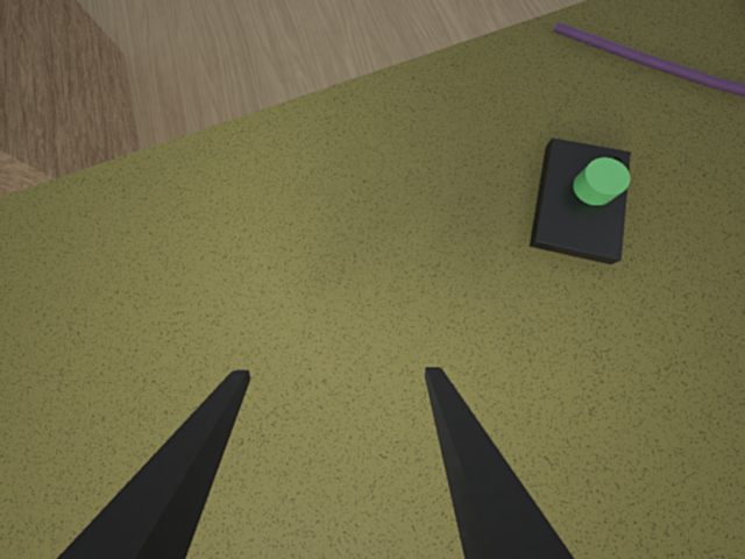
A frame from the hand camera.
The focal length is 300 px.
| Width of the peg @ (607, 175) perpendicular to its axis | 24 mm |
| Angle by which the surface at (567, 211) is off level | 0° |
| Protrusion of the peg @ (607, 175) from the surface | 12 mm |
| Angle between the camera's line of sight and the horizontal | 75° |
